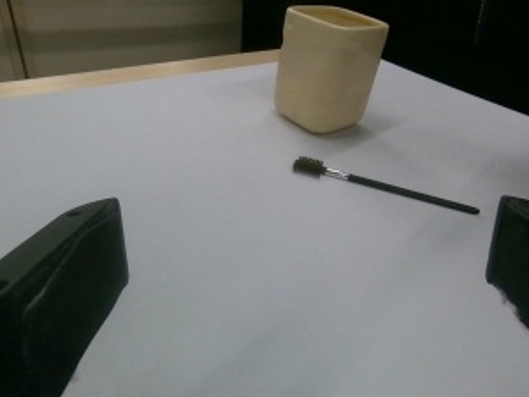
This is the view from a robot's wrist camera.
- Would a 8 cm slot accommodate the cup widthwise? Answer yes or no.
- no
